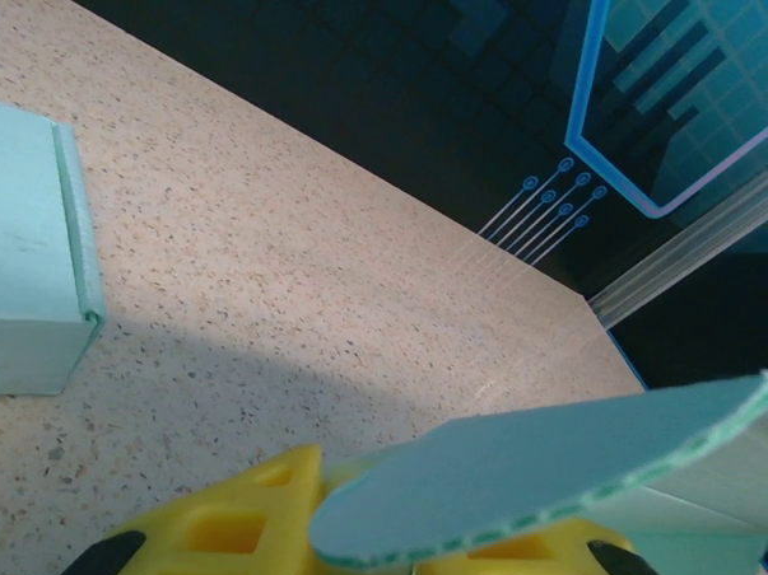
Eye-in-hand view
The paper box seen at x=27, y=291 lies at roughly 15 cm from the camera.
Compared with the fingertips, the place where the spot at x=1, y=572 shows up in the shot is lower.
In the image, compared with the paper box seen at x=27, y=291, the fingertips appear lower.
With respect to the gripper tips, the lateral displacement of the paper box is 10 cm left.
